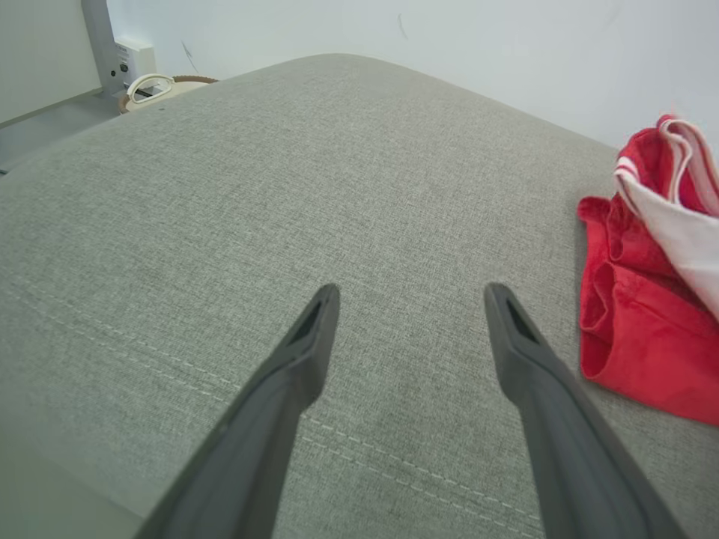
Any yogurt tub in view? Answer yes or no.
No.

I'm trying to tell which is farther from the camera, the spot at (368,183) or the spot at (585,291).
spot at (368,183)

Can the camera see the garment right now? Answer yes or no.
Yes.

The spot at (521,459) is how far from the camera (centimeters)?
14.5

